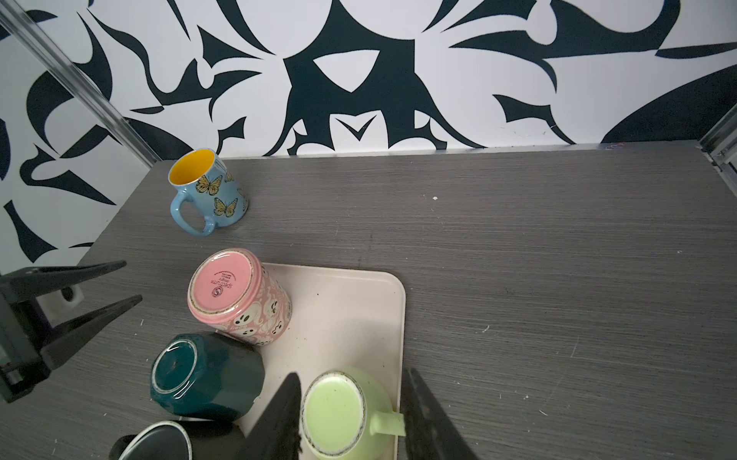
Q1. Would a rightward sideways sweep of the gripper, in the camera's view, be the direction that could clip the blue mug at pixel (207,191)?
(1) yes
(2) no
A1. (2) no

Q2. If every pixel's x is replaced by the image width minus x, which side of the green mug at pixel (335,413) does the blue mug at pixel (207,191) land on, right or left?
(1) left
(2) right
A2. (2) right

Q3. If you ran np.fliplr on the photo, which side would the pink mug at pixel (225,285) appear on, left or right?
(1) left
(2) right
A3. (2) right

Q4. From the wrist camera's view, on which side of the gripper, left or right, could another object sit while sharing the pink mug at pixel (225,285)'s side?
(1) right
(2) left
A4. (2) left

